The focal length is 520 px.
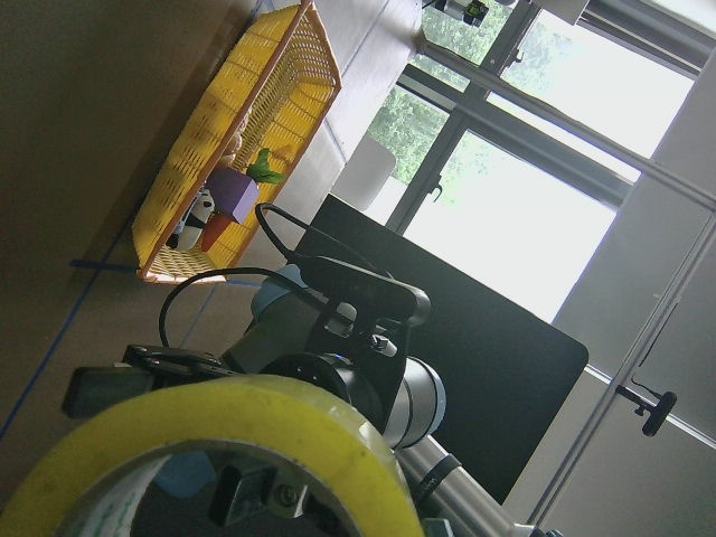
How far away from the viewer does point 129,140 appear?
573mm

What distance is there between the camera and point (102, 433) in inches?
5.74

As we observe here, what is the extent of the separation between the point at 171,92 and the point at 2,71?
0.706 feet

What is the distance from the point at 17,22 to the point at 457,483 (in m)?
0.696

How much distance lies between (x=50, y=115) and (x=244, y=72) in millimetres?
244

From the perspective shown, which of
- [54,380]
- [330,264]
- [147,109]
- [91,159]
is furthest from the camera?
[54,380]

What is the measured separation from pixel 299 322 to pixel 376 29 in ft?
2.713

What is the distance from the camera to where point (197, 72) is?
0.617m

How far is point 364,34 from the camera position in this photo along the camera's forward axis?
103.5 centimetres

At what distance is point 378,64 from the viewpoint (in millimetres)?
1225

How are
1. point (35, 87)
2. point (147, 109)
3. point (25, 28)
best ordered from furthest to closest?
point (147, 109)
point (35, 87)
point (25, 28)

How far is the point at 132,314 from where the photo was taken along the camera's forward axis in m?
0.797

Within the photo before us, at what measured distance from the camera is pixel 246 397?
0.152 meters

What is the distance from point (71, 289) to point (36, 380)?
142 millimetres

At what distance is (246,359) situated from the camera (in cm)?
47.2

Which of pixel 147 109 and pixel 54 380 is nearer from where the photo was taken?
pixel 147 109

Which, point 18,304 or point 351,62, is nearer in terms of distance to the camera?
point 18,304

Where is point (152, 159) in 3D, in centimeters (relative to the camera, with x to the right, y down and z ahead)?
(-24.9, -13.6, 63.1)

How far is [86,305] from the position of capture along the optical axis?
674mm

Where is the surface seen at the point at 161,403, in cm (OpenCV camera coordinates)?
(-5.7, 3.8, 15.0)

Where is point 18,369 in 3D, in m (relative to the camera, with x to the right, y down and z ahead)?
(-0.403, 0.116, 0.614)

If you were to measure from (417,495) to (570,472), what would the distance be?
2.597 ft

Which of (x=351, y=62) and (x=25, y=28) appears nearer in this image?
(x=25, y=28)
